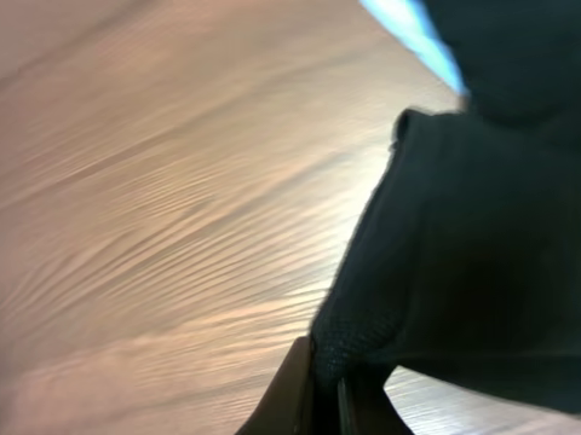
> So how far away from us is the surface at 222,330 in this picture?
About 423 mm.
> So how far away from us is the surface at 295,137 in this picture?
About 401 mm.
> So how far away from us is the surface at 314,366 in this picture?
About 78 mm.
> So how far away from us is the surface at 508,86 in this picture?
About 320 mm.
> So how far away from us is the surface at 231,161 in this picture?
About 425 mm.
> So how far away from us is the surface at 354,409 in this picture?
About 60 mm.
